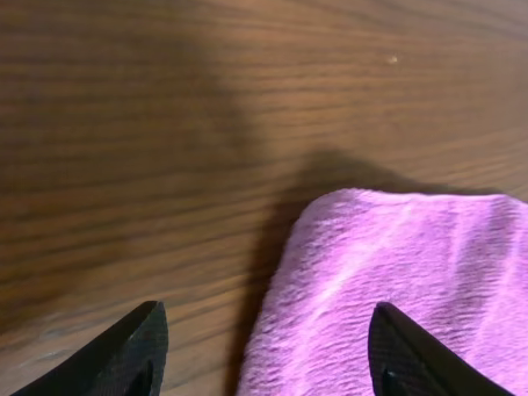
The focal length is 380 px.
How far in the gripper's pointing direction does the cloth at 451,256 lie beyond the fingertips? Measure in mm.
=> Around 105 mm
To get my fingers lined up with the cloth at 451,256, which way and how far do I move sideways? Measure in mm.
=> 108 mm right
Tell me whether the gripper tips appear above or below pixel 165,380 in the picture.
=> Above
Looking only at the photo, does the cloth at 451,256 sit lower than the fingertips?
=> No
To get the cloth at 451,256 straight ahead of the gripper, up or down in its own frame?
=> Down
